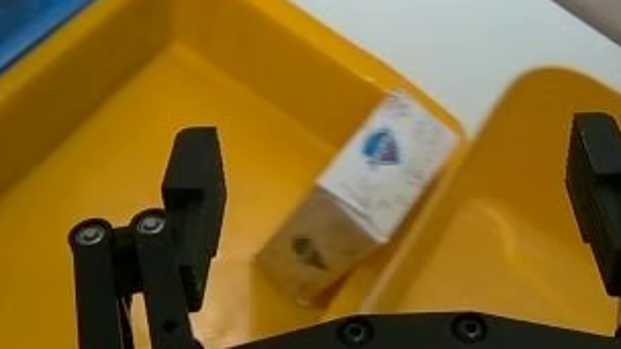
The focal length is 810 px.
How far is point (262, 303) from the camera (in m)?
0.368
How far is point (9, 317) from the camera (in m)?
0.341
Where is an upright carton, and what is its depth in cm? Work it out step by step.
Position in the image: (356, 203)
Opposite edges: (323, 172), (396, 231)
Apparent span = √((396 - 323)² + (231 - 172)²) = 94 px
Real span ≈ 3.5 cm
Distance = focal length · real span / apparent span = 810 · 3.5 / 94 = 30.2 cm
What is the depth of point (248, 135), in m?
0.416
